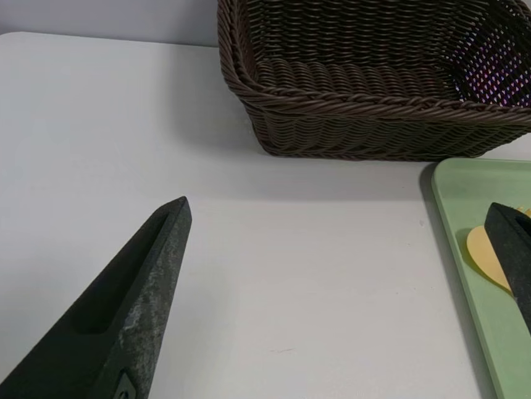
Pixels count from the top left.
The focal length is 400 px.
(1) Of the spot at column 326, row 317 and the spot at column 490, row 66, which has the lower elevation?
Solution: The spot at column 326, row 317.
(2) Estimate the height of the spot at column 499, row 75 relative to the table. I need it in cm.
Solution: 5.7 centimetres.
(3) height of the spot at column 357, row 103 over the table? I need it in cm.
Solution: 10.0 centimetres.
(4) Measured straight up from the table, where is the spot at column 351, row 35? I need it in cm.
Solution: 4.2 centimetres.
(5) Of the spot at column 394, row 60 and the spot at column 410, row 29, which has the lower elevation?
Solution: The spot at column 394, row 60.
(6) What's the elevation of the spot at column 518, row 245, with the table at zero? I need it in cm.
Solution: 19.8 centimetres.
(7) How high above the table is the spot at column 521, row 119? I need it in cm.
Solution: 9.7 centimetres.
